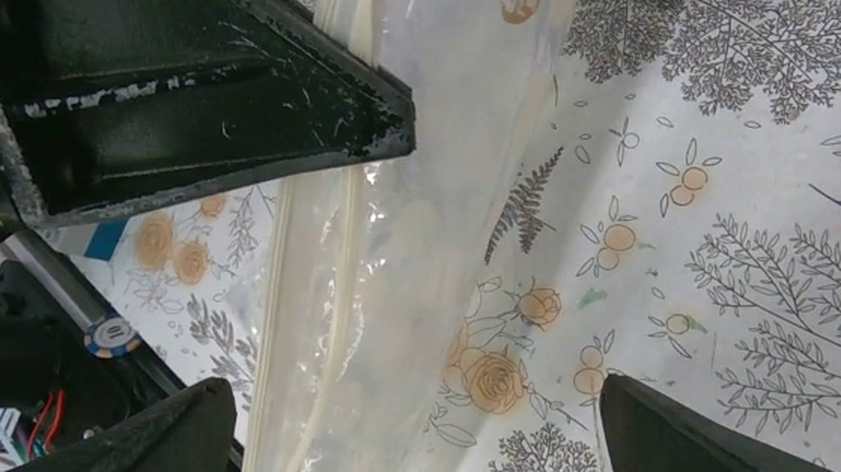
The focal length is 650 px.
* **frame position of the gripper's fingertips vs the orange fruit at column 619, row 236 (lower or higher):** lower
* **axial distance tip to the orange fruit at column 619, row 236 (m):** 0.117
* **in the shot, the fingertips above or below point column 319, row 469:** above
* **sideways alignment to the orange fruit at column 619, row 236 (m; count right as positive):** 0.084
